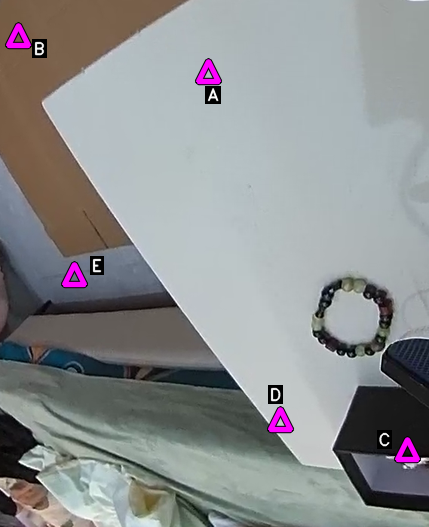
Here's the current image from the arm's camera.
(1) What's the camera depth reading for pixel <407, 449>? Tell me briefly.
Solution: I'd say 26.7 cm.
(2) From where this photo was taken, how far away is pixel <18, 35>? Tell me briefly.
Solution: Around 86.5 cm.
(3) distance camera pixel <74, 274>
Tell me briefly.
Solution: 139.6 cm from the camera.
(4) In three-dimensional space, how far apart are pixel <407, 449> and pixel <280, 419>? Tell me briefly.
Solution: Somewhere around 16.6 cm.
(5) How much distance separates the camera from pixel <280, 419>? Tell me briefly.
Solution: Estimated at 41.9 cm.
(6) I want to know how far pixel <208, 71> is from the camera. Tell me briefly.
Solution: I'd say 21.5 cm.
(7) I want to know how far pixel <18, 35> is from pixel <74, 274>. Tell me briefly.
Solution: About 74.3 cm, straight-line.
